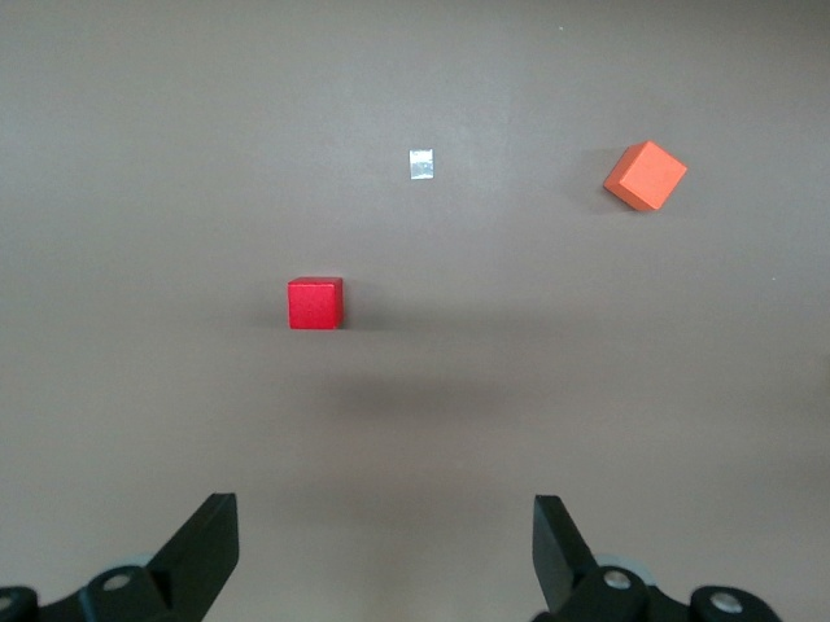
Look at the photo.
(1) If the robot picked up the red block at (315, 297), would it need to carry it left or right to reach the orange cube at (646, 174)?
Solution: right
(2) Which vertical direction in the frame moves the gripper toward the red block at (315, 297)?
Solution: up
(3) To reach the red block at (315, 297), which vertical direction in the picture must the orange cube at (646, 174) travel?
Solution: down
